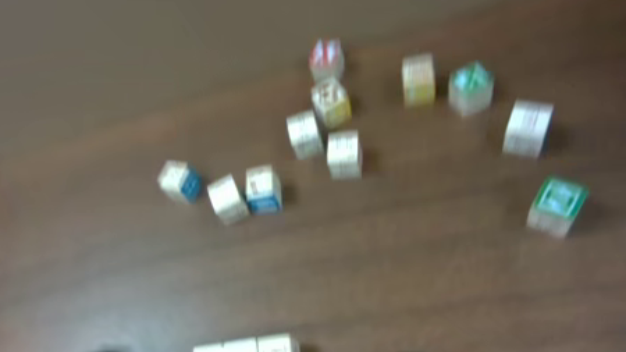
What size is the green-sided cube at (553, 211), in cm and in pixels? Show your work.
True span ≈ 4.1 cm
Edge pixels: (545, 230), (568, 182)
Apparent span = √((568 - 545)² + (230 - 182)²) = 53 px
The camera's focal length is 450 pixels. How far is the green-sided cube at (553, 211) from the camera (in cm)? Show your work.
Depth = focal length × true span / apparent span = 450 × 4.1 / 53 = 34.8 cm
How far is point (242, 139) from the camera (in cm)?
54.4
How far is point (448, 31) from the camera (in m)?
0.51
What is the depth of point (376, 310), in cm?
39.1
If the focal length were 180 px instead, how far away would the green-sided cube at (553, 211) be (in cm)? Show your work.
Depth = focal length × true span / apparent span = 180 × 4.1 / 53 = 13.9 cm
